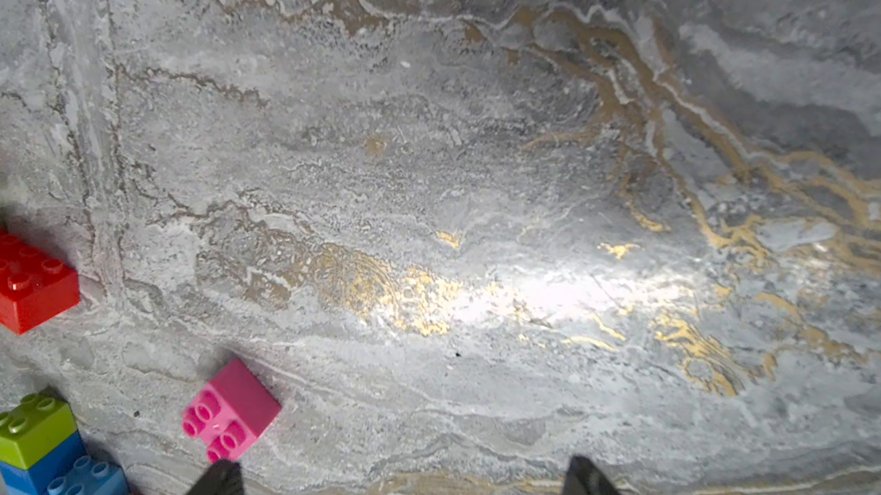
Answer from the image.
Give me the width of the pink brick at (x=233, y=408), please. Give it in meters. No need to be exact. 0.03
What's the depth of the pink brick at (x=233, y=408) in this frame, in meters? No need to be exact. 0.21
what is distance of the lime green brick at (x=25, y=432) to the camera
Give it in meters. No need to be exact. 0.28
